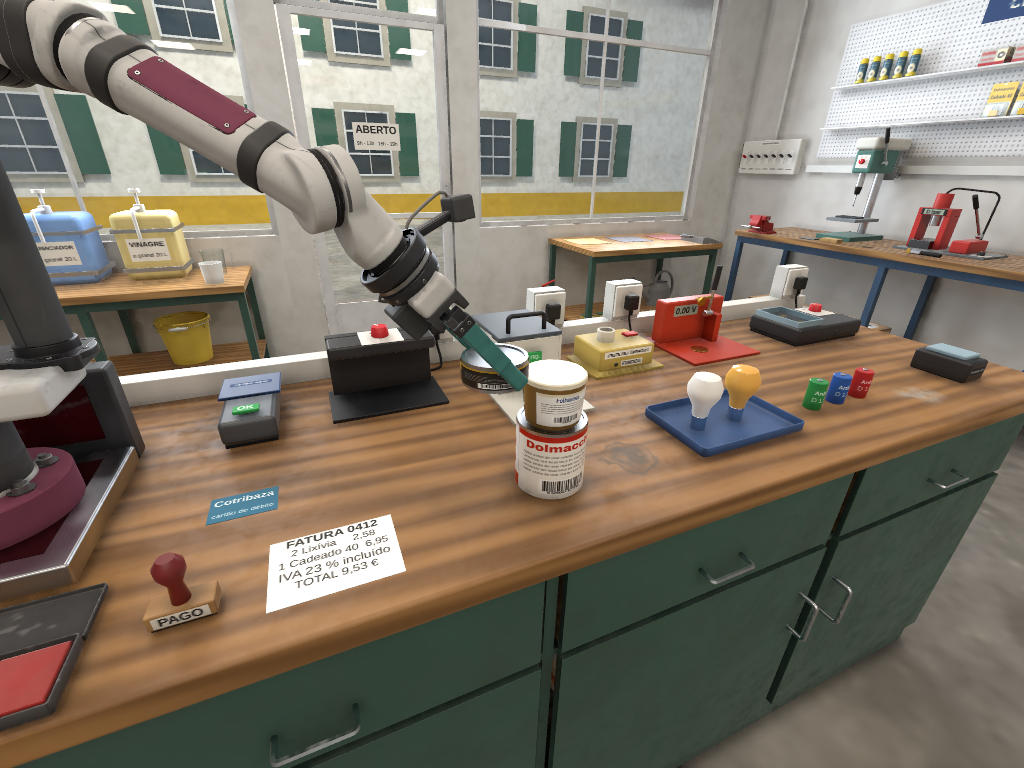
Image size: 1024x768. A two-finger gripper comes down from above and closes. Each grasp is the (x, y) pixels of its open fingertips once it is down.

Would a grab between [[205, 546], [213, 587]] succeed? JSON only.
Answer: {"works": false, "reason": "misses"}

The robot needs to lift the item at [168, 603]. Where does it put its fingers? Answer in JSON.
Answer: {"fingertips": [[147, 588], [199, 572]]}

